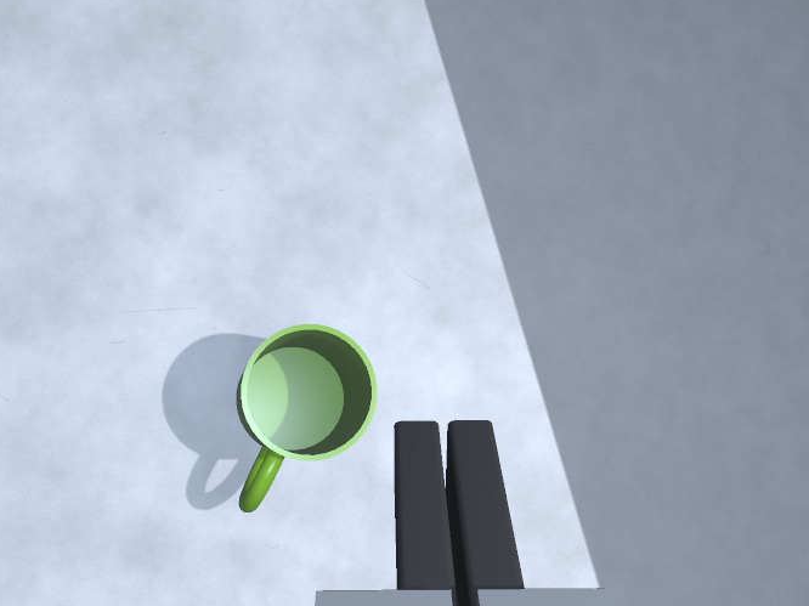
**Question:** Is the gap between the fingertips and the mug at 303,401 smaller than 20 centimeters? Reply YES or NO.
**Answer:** NO.

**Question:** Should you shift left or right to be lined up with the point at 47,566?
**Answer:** Left, I think.

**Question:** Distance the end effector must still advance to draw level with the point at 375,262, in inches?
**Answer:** Close to 14.9 inches.

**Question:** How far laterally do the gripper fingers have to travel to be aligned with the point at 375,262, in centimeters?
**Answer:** Approximately 1.3 centimeters left.

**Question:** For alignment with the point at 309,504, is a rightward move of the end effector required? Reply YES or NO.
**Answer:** NO.

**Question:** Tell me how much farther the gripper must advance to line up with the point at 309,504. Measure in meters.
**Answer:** 0.276 meters along the approach axis.

